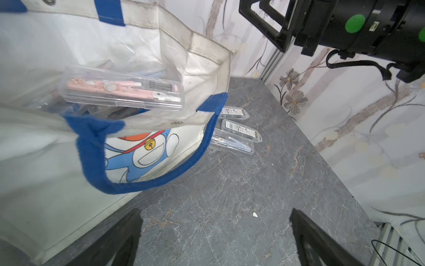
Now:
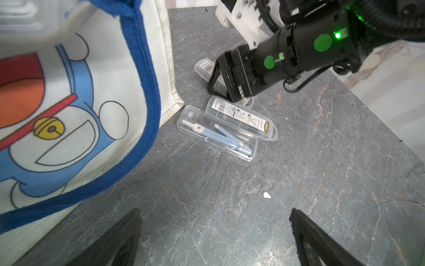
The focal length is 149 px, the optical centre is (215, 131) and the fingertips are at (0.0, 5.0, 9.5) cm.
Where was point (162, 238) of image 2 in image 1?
[186, 228]
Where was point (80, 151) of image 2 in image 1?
[154, 159]
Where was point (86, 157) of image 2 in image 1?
[154, 164]
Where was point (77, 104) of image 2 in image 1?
[163, 133]
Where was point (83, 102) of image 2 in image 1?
[165, 133]
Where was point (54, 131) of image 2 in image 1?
[150, 146]
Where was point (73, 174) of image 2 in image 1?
[144, 172]
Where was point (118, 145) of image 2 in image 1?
[166, 161]
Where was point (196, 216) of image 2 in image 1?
[208, 218]
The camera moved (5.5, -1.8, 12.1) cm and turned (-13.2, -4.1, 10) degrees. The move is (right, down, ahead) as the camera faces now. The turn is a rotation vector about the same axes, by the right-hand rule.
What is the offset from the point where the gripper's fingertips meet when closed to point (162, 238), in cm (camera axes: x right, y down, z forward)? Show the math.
In image 1: (186, 228)
Lens distortion: small
Without the rotation = (186, 228) rotated by (13.2, 4.1, -10) degrees = (212, 187)
Disparity in y = 187 - 238 = -51 px
Pixels from centre = 187 - 131 = 56 px
Depth = (focal length × move down - pixels from centre × move ahead) / disparity = (149 × (-1.8) - 56 × 12.1) / (-51) = (-268.2 - 677.6) / (-51) = -945.8 / (-51) = 18.5 cm
Right of the camera ≈ -6.6 cm
Down from the camera ≈ 12.5 cm
From the fingertips = (right, down, depth) - fingertips = (-6.6, 12.5, 18.5) - (0.0, 5.0, 9.5) = (-6.6, 7.5, 9.0) cm
Is that point where the fingertips would close? no
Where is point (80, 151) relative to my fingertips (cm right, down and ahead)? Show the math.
In image 1: (154, 159)
Lens distortion: small
Without the rotation = (154, 159) rotated by (13.2, 4.1, -10) degrees = (170, 133)
Disparity in x = 170 - 80 = 90 px
Pixels from centre = 170 - 215 = -45 px
Depth = (focal length × move right - pixels from centre × move ahead) / disparity = (149 × 5.5 - (-45) × 12.1) / 90 = (819.5 - (-544.5)) / 90 = 1364 / 90 = 15.2 cm
Right of the camera ≈ -13.9 cm
Down from the camera ≈ 1.9 cm
From the fingertips = (right, down, depth) - fingertips = (-13.9, 1.9, 15.2) - (0.0, 5.0, 9.5) = (-13.9, -3.1, 5.7) cm
Is that point where the fingertips would close? no
